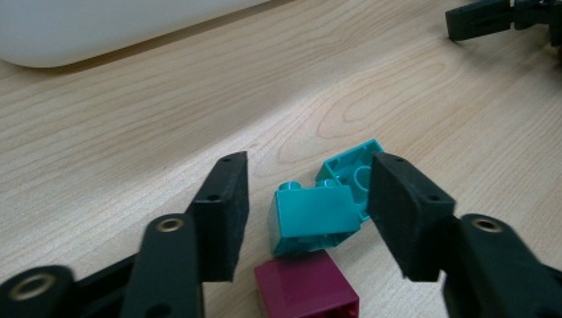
> Give me the range from the camera to the magenta block @ x=305, y=290.
I'd estimate 4.1 inches.
> Guess how far the teal block @ x=312, y=219 is from the lens.
Approximately 4.3 inches.
> Is the surface at x=338, y=40 farther from the camera than the surface at x=540, y=199? Write 1 for yes and 0 for no.
1
